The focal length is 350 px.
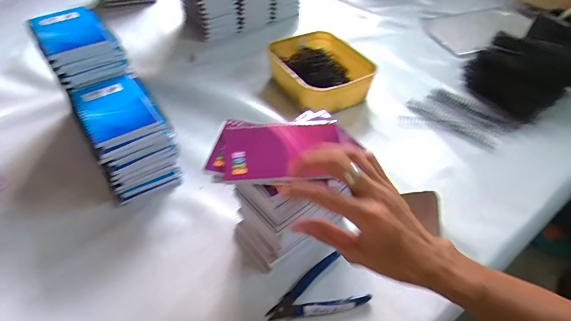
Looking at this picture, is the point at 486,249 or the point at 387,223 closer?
the point at 387,223

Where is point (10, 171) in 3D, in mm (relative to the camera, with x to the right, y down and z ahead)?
(-427, 17, 549)

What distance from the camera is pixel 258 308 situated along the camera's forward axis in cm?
40.0

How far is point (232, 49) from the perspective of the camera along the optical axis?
85.9 centimetres

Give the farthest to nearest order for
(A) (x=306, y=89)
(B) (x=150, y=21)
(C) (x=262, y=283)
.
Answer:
(B) (x=150, y=21), (A) (x=306, y=89), (C) (x=262, y=283)

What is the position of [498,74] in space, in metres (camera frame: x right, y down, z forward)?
(0.425, -0.173, 0.704)

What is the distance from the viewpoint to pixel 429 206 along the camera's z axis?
0.479 metres

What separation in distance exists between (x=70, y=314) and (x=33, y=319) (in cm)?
3.8

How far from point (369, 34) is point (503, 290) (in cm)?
80.2

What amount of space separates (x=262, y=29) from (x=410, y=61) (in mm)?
385

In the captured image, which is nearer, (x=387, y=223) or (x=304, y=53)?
(x=387, y=223)

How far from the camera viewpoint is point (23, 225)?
0.469 metres

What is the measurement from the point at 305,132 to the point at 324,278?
17.7cm

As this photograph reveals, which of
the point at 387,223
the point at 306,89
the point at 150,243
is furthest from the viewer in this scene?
the point at 306,89

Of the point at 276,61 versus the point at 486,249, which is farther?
the point at 276,61

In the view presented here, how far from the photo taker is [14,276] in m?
0.426

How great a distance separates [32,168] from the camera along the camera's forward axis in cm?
54.3

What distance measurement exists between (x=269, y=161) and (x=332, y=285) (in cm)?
17.5

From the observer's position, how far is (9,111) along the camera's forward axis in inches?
26.20

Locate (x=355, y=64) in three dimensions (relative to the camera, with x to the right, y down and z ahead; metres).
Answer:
(0.139, -0.191, 0.702)

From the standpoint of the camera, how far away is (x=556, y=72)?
0.686 metres

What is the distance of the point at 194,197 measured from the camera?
1.689 feet

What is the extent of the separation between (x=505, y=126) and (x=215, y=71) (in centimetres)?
58.2
